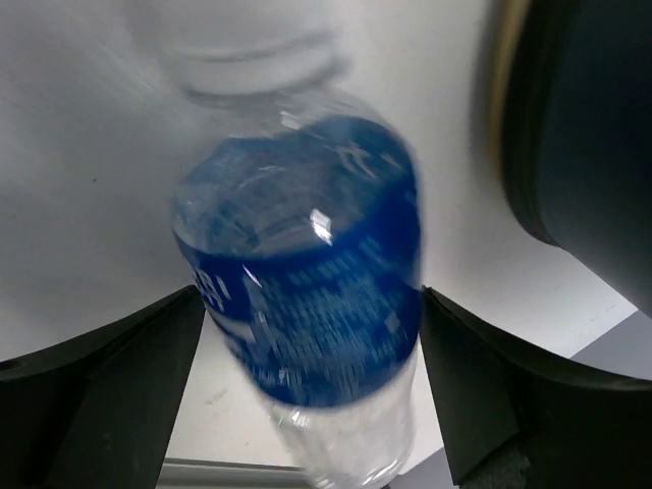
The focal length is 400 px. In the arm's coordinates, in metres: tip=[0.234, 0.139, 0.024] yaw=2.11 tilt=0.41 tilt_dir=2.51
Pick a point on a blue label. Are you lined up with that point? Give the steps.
Blue label: at (318, 321)
Spot straight below the gripper: (309, 294)
Gap right in the picture ≈ -0.009 m, ignoring height (the point only appears right of the landing spot because of the viewpoint)
Gap up in the picture ≈ 0.028 m, ignoring height (the point only appears below the landing spot because of the viewpoint)
Picture right, in the arm's axes = (cos(yaw), sin(yaw)) = (cos(2.11), sin(2.11)) = (-0.513, 0.858)
Picture up, in the arm's axes = (-sin(yaw), cos(yaw)) = (-0.858, -0.513)
Move = gap right × picture right + gap up × picture up = -0.009 × (-0.513, 0.858) + 0.028 × (-0.858, -0.513) = (-0.019, -0.022) m
Target = tip + move = (0.234, 0.139) + (-0.019, -0.022) = (0.215, 0.117) m
Length of the move = √((-0.019)² + (-0.022)²) = 0.029 m
Lined up (within 0.02 m)? 0.029 ≥ 0.02, so no
